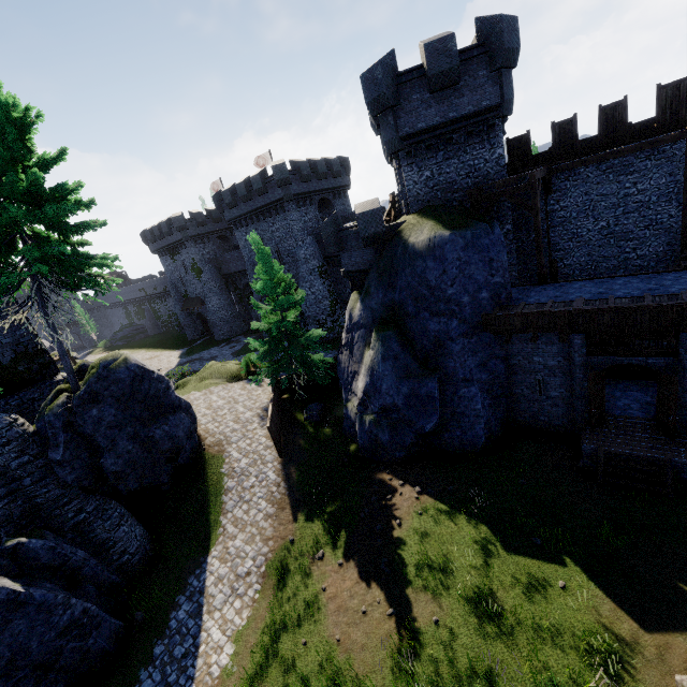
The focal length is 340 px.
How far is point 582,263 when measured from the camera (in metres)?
18.1

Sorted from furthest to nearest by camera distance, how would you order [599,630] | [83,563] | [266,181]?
1. [266,181]
2. [83,563]
3. [599,630]

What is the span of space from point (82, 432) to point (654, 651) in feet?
60.7

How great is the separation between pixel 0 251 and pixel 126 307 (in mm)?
73765

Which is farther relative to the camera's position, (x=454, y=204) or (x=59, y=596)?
(x=454, y=204)

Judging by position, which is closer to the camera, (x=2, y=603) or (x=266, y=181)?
(x=2, y=603)

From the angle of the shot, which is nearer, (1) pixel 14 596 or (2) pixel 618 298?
(1) pixel 14 596

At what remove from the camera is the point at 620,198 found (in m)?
16.1

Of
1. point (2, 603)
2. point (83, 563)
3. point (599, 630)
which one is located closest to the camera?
point (599, 630)

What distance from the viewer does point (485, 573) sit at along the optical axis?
10.7 m

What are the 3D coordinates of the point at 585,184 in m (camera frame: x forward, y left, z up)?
(16.64, -11.73, 7.72)

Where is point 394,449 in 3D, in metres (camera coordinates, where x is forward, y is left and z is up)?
(16.48, -2.45, -5.07)

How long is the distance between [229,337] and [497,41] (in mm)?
42894

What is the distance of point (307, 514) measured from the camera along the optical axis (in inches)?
588

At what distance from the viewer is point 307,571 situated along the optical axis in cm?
1267

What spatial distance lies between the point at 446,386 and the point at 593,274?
10256mm

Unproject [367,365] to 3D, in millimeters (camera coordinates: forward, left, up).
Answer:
(17469, -1228, -1119)

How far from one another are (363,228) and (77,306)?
254 ft

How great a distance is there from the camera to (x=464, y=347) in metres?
15.6

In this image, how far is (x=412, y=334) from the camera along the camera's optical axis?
16797mm

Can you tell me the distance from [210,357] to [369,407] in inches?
1173

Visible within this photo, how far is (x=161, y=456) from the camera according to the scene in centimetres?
1597

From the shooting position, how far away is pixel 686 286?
1220 cm
